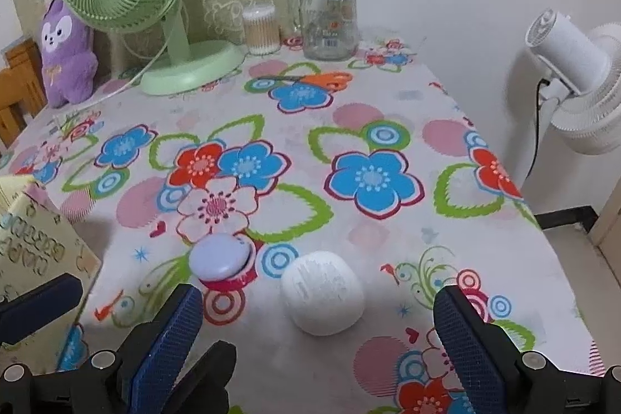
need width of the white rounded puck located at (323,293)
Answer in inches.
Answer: 1.8
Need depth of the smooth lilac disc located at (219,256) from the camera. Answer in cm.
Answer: 22.5
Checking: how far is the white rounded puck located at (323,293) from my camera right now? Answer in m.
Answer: 0.188
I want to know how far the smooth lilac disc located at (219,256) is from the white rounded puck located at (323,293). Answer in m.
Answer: 0.080
